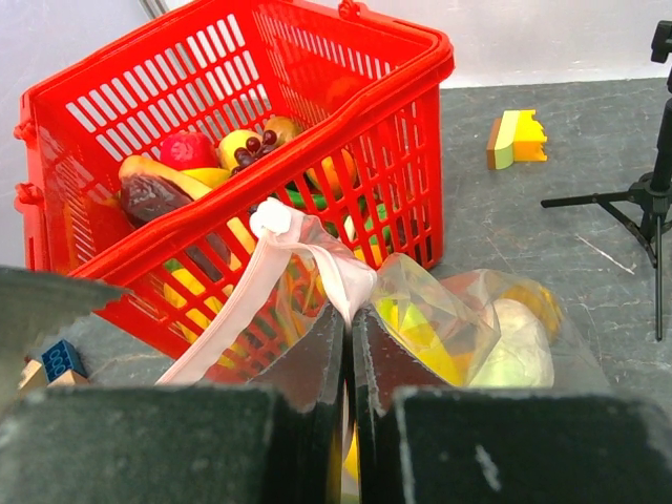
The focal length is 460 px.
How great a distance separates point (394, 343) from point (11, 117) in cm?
81.5

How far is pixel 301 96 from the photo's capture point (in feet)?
2.001

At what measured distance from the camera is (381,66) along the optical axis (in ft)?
1.283

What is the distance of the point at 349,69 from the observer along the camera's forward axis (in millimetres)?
447

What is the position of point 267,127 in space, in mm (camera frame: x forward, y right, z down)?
(668, -99, -182)

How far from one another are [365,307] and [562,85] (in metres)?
0.641

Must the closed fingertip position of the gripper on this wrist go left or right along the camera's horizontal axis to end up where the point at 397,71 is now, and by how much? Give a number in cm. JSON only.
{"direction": "right", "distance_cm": 3.7}

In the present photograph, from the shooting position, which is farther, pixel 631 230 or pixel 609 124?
pixel 609 124

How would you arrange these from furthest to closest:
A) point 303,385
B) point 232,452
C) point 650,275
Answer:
point 650,275, point 303,385, point 232,452

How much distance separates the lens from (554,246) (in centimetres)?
45.6

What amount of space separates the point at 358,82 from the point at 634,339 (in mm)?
340

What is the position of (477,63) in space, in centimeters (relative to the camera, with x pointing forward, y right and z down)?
(69.5, 22.0, -29.3)

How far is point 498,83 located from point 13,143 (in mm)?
746

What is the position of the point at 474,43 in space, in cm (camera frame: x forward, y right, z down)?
(67.5, 20.9, -31.5)

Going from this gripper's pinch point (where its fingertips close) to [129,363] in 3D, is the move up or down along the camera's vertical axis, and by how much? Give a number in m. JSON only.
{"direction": "down", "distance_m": 0.115}

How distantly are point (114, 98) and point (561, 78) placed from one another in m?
0.627

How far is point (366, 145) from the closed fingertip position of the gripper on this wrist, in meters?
0.220

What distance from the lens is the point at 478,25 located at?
654mm

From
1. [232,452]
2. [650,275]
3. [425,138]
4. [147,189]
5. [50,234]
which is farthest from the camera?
[147,189]

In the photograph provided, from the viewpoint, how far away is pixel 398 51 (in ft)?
1.179

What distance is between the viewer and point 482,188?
0.544 metres

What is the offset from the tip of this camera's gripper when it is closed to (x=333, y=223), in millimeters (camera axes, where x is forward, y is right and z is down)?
(214, -6, -40)

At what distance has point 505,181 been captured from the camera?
541mm

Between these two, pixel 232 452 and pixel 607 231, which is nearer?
pixel 232 452

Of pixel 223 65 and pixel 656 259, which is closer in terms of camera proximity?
pixel 656 259

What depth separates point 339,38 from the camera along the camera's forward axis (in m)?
0.432

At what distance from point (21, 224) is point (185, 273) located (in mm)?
576
